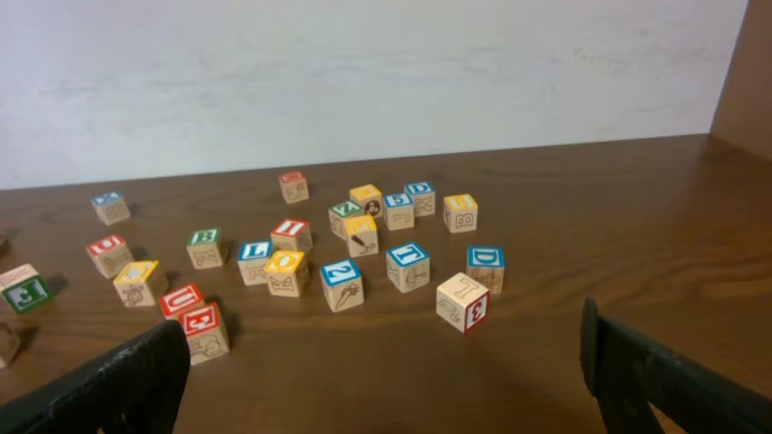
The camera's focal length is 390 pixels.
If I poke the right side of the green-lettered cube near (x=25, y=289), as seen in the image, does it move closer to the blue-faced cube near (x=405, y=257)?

No

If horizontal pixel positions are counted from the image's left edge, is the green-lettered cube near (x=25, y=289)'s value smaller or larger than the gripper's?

Smaller

